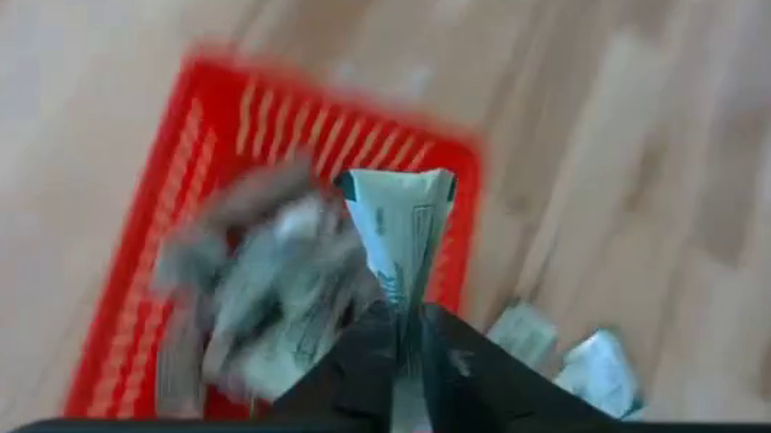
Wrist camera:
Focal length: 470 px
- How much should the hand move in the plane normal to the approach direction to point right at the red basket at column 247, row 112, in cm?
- Left: 5.8 cm, up: 4.2 cm
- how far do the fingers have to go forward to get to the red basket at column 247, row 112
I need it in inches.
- 3.7 in
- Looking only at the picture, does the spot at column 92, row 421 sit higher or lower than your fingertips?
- Lower
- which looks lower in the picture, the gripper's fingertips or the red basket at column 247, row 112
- The gripper's fingertips
